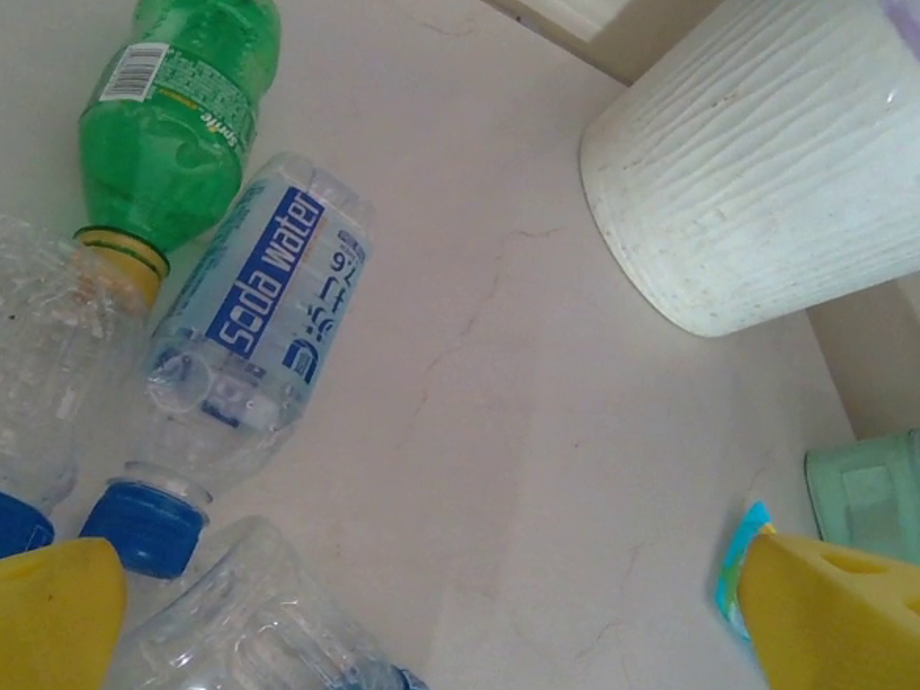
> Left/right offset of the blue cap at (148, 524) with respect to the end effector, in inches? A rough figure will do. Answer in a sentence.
The lateral move that lines the hand up with the blue cap at (148, 524) is 3 inches to the left.
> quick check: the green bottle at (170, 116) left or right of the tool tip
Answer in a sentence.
Compared with the jaws, the green bottle at (170, 116) is off to the left.
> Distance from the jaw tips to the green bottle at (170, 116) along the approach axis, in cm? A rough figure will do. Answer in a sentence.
The along-axis distance from the fingertips to the green bottle at (170, 116) works out to 16 centimetres.
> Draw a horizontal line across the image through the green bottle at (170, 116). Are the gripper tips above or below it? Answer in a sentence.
The gripper tips appear below the green bottle at (170, 116) in the image.
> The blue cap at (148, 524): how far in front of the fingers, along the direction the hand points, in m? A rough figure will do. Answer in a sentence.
In the gripper's forward direction, the gap from the tips to the blue cap at (148, 524) measures 0.07 metres.
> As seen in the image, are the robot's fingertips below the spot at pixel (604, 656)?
No.
